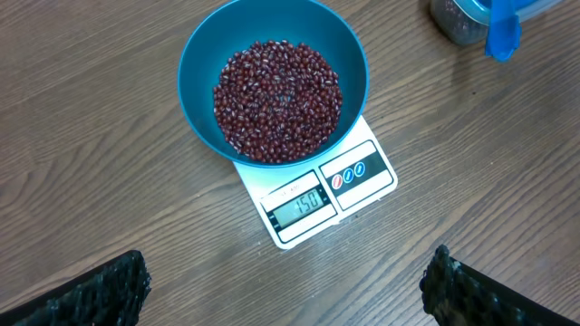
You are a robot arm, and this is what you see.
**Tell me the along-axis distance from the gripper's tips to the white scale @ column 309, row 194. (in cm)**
20.3cm

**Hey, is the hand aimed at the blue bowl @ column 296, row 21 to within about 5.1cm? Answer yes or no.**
no

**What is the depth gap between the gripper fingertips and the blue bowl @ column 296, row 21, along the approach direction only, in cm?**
26.2cm

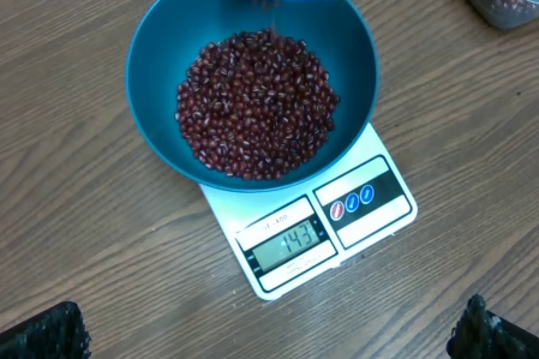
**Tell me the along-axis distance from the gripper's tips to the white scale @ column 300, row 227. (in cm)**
20.3cm

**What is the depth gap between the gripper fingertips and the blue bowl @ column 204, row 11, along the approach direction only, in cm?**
25.9cm

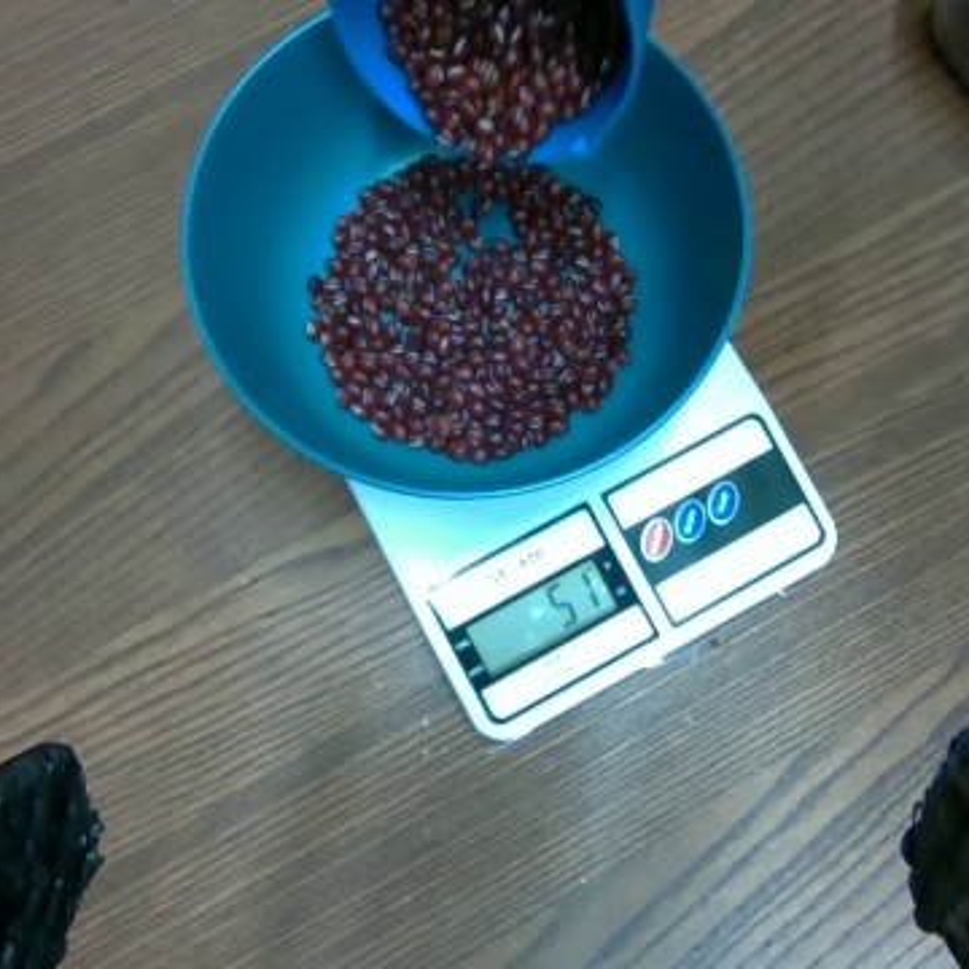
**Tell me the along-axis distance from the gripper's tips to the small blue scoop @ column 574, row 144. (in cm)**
21.7cm

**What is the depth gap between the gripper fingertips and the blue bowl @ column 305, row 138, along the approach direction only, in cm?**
24.7cm

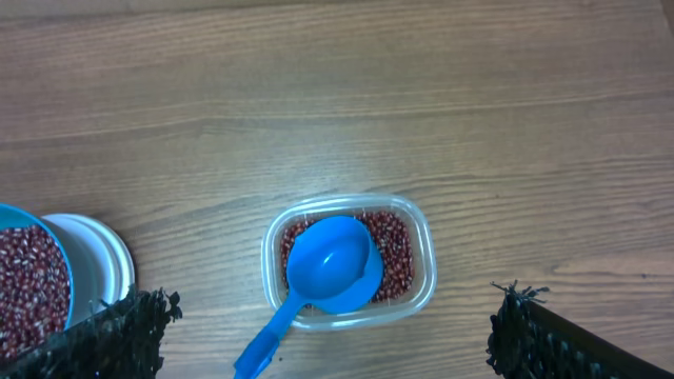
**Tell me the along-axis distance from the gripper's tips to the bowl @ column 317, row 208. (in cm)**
21.7cm

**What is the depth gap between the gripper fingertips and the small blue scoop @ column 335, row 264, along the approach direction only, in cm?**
15.5cm

